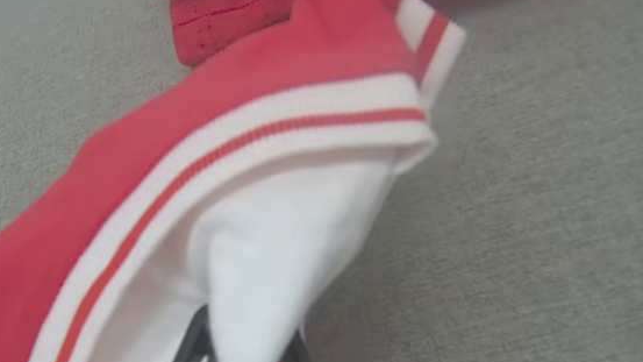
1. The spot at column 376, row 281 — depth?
16 centimetres.
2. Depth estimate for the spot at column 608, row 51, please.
18 centimetres.
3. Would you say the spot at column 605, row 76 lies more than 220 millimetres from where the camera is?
No.
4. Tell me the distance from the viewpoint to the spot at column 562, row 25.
19 centimetres.
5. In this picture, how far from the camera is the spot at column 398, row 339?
15 centimetres.
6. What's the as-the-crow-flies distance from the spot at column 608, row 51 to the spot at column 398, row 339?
10 centimetres.
